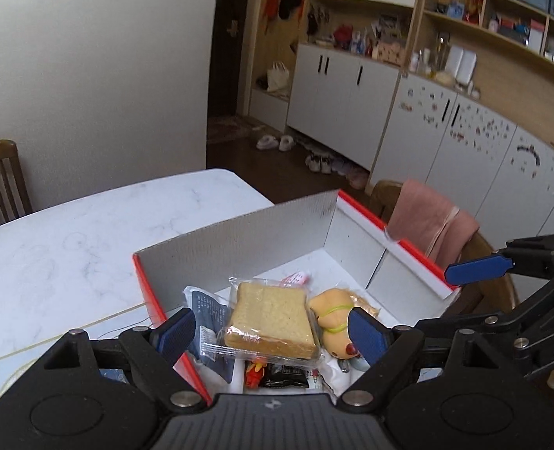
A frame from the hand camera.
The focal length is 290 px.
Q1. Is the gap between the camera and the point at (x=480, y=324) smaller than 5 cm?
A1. no

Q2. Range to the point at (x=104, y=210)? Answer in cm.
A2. It's 46.8 cm away.

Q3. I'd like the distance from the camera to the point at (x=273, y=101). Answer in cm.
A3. Around 272.4 cm.

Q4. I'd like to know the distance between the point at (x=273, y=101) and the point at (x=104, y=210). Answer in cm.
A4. 256.4 cm

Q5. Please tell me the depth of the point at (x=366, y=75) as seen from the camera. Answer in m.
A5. Its depth is about 1.846 m.

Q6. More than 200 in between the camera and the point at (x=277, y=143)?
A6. no

